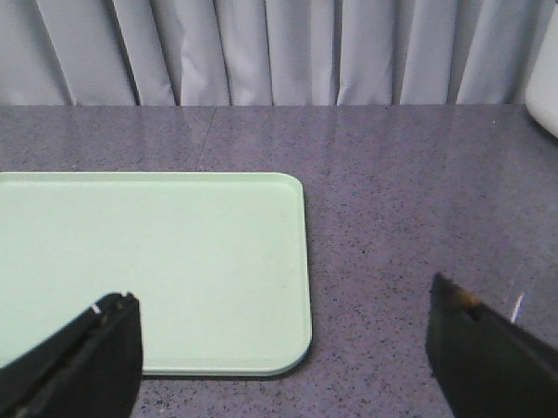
Seen from the camera, the surface at column 155, row 136 lies at a depth of 64.7 centimeters.
The z-distance from the camera to the surface at column 133, row 391 is 11.2 centimeters.
The estimated distance from the surface at column 105, row 99 to the surface at column 155, row 136 is 16.5 centimeters.
The surface at column 373, row 179 and the surface at column 532, row 224 are 16.9 centimeters apart.
The surface at column 2, row 230 sits 45.7 centimeters from the camera.
Depth-wise, of the surface at column 105, row 99 and the surface at column 373, row 179, the nearer is the surface at column 373, row 179.
Weighing the surface at column 66, row 166 against the surface at column 532, row 224 for camera distance, the nearer is the surface at column 532, row 224.
